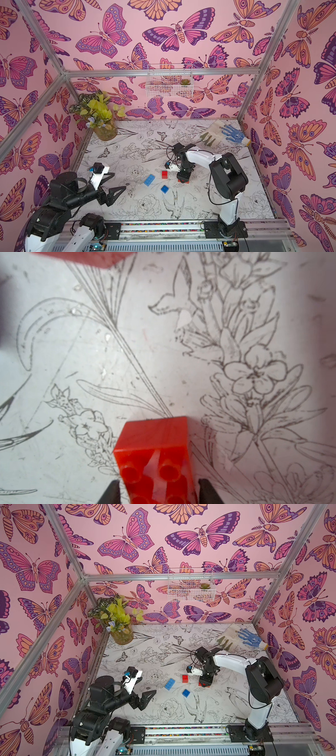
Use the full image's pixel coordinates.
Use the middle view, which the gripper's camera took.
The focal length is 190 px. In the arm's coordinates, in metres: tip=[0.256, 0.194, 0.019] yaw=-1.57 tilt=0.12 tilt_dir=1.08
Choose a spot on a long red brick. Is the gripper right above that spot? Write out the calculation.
Long red brick: pixel (154, 440)
Where the gripper would land: (160, 492)
Offset right in the image ~ -0.003 m
Offset up in the image ~ 0.032 m
Image right, in the arm's axes = (cos(yaw), sin(yaw)) = (cos(-1.57), sin(-1.57)) = (0.001, -1.000)
Image up, in the arm's axes = (-sin(yaw), cos(yaw)) = (1.000, 0.001)
Move = offset right * image right + offset up * image up = -0.003 * (0.001, -1.000) + 0.032 * (1.000, 0.001) = (0.032, 0.003) m
New position = tip + move = (0.256, 0.194) + (0.032, 0.003) = (0.288, 0.197) m
Distance to move = sqrt(0.032**2 + 0.003**2) = 0.032 m
Lined up (within 0.02 m)? 0.032 >= 0.02, so no
